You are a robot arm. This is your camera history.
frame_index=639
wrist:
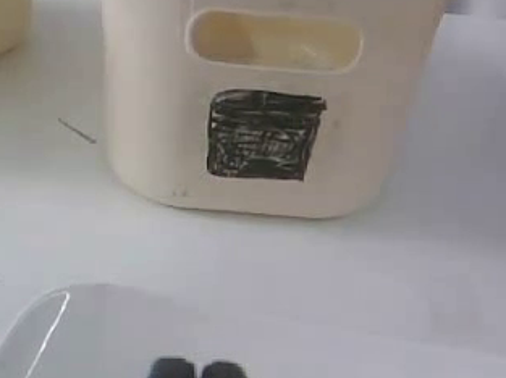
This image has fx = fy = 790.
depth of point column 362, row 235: 0.457 meters
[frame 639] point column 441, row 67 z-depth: 0.674 meters
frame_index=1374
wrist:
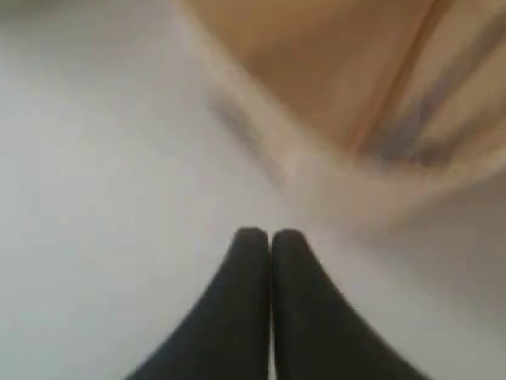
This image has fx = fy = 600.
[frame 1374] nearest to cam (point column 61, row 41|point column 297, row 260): point column 297, row 260
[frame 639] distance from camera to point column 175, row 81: 0.382 meters
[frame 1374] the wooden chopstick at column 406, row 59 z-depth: 0.392 meters
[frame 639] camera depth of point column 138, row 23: 0.365 meters
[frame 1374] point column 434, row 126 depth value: 0.373 meters
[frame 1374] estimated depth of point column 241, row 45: 0.366 meters
